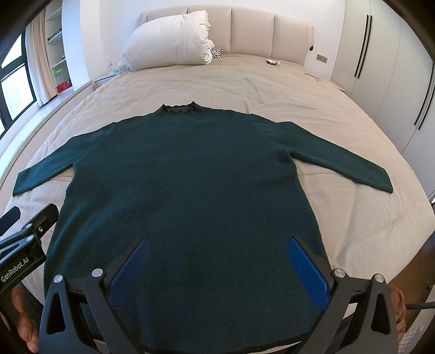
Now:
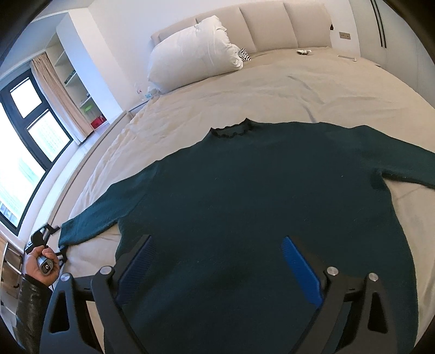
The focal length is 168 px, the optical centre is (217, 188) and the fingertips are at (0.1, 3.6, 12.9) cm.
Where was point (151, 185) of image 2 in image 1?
[105, 141]
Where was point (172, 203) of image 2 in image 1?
[119, 152]
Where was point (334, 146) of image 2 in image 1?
[254, 130]
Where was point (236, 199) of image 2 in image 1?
[168, 153]
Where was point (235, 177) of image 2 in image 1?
[171, 139]
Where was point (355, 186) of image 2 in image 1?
[263, 157]
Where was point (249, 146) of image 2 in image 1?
[188, 122]
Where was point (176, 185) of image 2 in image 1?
[125, 140]
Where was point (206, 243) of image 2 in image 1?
[138, 181]
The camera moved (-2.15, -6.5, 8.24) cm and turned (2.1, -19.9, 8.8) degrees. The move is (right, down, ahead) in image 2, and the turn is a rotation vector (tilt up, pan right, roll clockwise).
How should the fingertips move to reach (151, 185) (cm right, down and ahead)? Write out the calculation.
Same point in image 1: (105, 141)
Lens distortion: too large to triangulate
Depth by eye: about 32.4 cm
Right of the camera: about -13.3 cm
Down from the camera: about -0.5 cm
Offset = (right, down, depth) - fingertips = (-13.3, -0.5, 32.4) - (0.1, 3.6, 12.9) = (-13.4, -4.1, 19.5) cm
Is that point where the fingertips would close? no
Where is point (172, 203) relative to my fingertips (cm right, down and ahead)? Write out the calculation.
Same point in image 1: (119, 152)
Lens distortion: too large to triangulate
Depth by eye: about 27.2 cm
Right of the camera: about -7.5 cm
Down from the camera: about 2.5 cm
Offset = (right, down, depth) - fingertips = (-7.5, 2.5, 27.2) - (0.1, 3.6, 12.9) = (-7.6, -1.1, 14.3) cm
Is that point where the fingertips would close? no
